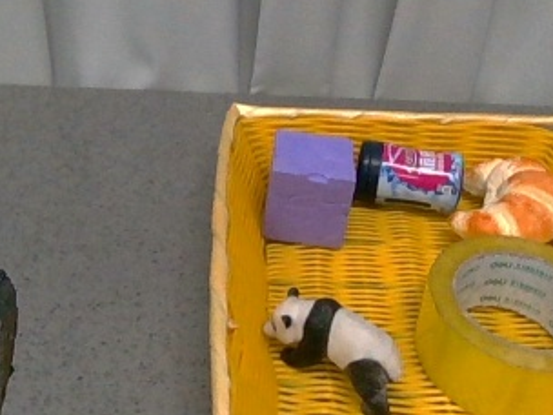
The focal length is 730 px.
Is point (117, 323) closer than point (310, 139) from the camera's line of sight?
Yes

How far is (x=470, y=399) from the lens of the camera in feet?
1.392

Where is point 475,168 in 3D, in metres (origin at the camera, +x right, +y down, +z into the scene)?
(0.159, -0.032, 0.587)

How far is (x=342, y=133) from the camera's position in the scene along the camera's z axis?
59.2cm

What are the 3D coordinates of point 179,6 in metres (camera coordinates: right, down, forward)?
(-0.092, -0.190, 0.673)

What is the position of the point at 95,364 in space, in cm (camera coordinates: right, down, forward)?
(-11.0, 9.5, 44.3)

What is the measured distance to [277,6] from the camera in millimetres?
665

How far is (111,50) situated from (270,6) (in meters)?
0.164

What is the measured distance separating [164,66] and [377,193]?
0.895 feet

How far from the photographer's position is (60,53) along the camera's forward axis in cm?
70.6

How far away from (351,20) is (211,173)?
215 mm

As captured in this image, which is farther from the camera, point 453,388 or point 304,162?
point 304,162

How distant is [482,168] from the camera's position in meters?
0.582

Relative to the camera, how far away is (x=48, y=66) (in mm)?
705

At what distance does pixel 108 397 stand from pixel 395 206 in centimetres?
27.0

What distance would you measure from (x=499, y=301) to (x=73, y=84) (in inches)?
18.21

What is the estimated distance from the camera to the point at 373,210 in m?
0.576

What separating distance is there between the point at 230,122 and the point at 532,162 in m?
0.234

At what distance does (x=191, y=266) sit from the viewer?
0.521 m

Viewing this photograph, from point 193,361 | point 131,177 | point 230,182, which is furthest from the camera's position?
point 131,177

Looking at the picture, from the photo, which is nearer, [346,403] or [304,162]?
[346,403]

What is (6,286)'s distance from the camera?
0.095 m

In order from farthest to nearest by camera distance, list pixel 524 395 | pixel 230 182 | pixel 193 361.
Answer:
pixel 230 182
pixel 193 361
pixel 524 395
